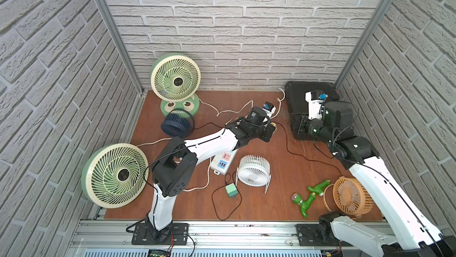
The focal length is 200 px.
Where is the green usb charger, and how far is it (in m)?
(231, 187), 0.850 m
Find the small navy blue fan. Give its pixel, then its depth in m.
(173, 125), 0.920 m
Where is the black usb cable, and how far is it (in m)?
(225, 186), 0.849 m
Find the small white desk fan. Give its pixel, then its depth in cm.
(254, 170), 78.7 cm
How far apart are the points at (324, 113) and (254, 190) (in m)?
0.47
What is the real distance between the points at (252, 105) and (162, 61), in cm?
45.1
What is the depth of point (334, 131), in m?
0.54
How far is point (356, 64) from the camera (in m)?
1.07
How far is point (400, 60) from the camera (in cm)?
78.9
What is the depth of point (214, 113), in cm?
109.6
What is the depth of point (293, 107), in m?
1.05
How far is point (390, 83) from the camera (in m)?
0.83
